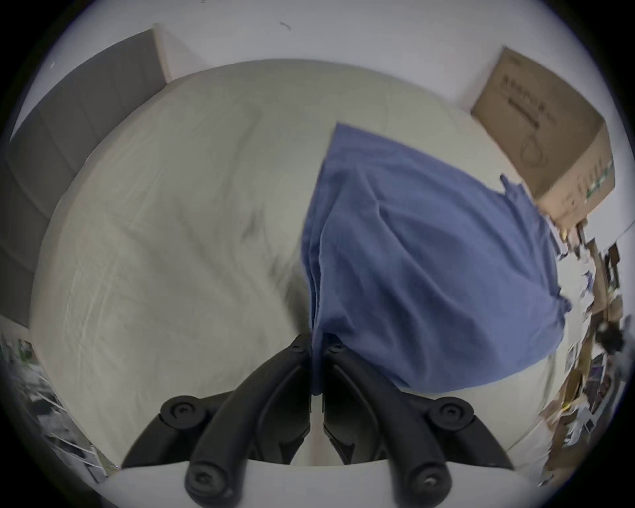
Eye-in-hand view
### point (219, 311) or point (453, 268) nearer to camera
Point (219, 311).

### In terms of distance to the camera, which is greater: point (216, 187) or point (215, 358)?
Point (216, 187).

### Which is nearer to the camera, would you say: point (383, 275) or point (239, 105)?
Point (383, 275).

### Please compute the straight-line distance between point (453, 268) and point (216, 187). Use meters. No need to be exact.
Approximately 0.26 m.

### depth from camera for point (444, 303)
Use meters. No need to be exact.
Approximately 0.15 m.

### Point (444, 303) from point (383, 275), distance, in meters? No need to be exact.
Approximately 0.07 m.

